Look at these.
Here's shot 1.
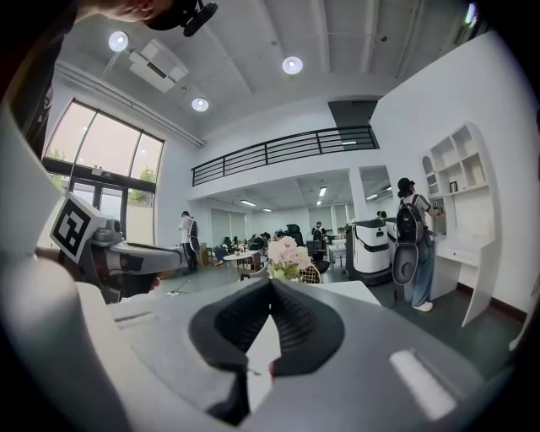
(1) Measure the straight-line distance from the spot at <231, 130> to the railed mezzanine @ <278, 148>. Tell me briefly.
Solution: Just about 7.2 feet.
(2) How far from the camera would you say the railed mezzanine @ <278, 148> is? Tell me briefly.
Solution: Depth: 11.8 feet.
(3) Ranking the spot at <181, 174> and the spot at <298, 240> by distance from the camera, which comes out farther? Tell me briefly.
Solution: The more distant is the spot at <181, 174>.
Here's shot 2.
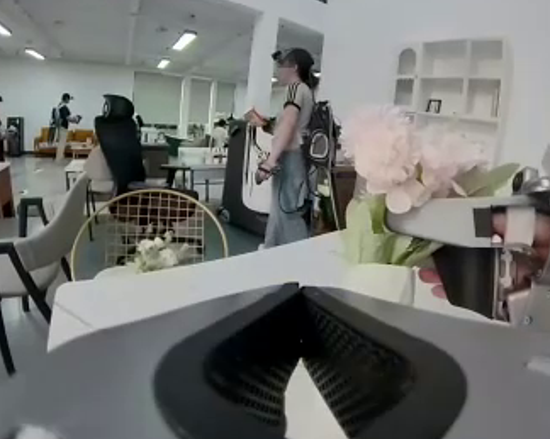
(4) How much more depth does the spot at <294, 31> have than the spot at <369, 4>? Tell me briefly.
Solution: 2.8 feet behind.
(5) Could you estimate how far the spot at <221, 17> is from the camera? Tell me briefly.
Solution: The depth is 10.1 feet.
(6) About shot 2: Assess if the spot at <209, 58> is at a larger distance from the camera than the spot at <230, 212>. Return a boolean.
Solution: true
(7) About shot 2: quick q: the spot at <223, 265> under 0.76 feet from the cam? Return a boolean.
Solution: false
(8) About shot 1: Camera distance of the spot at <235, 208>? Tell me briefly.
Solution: Estimated at 20.9 feet.
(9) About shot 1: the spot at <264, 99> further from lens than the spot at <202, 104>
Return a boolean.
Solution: true
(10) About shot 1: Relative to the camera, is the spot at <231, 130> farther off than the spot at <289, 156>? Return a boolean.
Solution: true
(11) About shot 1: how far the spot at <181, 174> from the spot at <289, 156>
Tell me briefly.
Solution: Looks like 13.3 feet.
